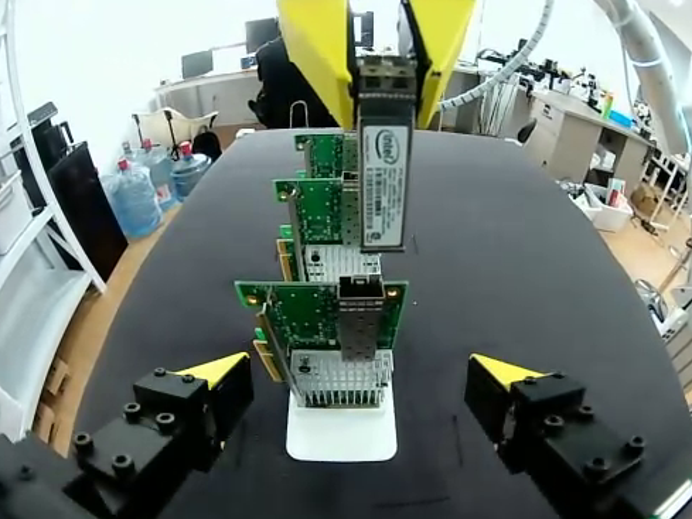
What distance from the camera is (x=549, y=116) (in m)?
1.43

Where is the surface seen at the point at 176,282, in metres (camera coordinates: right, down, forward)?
(-0.197, 0.027, 0.304)

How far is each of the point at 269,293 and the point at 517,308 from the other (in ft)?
0.89

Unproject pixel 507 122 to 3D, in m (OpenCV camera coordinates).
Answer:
(1.276, -1.086, 1.931)

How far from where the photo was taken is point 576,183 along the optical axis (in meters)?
1.61

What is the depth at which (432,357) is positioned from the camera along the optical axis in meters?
0.24

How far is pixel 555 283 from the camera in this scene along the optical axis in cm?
29.9

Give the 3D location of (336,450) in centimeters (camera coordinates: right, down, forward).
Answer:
(-0.8, 13.8, 18.4)

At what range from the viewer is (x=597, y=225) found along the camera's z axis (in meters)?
1.50

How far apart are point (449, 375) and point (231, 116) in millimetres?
3363

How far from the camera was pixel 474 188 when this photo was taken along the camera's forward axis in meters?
0.45

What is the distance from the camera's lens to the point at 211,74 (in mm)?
1991

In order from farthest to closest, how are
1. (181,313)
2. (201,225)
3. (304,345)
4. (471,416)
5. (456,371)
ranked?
(201,225) → (181,313) → (456,371) → (471,416) → (304,345)

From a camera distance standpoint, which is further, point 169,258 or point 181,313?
point 169,258

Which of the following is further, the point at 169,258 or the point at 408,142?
the point at 169,258

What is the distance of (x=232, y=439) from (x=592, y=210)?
2151 mm

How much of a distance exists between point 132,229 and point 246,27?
74.58 inches

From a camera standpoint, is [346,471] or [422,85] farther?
[346,471]

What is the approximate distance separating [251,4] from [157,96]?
49.25 inches

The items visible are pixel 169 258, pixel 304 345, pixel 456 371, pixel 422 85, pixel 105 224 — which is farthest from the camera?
pixel 105 224

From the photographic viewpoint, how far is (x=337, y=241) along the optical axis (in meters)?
0.19

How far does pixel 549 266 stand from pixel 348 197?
0.31m

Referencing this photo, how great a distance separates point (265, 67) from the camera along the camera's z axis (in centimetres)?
150.4
